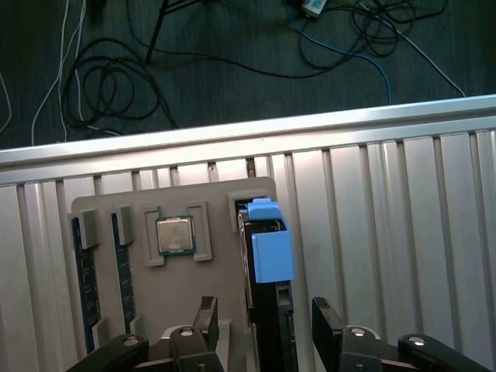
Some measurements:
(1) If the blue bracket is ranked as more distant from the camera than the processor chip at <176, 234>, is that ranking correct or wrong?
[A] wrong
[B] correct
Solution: A
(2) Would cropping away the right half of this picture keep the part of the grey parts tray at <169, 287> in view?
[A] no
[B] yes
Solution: B
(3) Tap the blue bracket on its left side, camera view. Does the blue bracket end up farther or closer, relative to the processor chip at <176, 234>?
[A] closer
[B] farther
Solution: B
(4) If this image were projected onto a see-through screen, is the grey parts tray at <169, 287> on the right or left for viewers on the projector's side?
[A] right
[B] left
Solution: B
